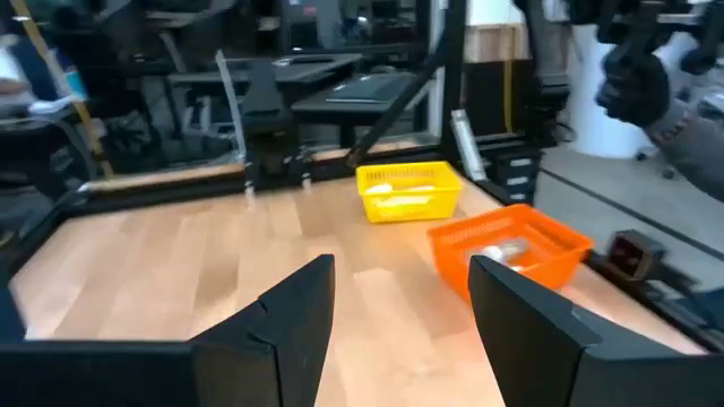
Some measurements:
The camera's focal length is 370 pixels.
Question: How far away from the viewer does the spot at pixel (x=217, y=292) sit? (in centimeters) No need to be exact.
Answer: In this image, the depth of the spot at pixel (x=217, y=292) is roughly 50 centimeters.

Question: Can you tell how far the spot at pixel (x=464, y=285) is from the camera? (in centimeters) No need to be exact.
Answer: In this image, the depth of the spot at pixel (x=464, y=285) is roughly 44 centimeters.

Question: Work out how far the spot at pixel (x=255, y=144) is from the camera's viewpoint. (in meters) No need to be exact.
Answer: From the lens, the spot at pixel (x=255, y=144) is about 0.70 meters away.

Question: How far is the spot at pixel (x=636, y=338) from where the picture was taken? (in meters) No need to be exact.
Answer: The distance from the camera to the spot at pixel (x=636, y=338) is 0.06 meters.

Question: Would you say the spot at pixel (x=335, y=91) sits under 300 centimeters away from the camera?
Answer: yes

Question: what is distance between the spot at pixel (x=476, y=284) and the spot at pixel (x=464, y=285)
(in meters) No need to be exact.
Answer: Going straight from the spot at pixel (x=476, y=284) to the spot at pixel (x=464, y=285) covers 0.36 meters.

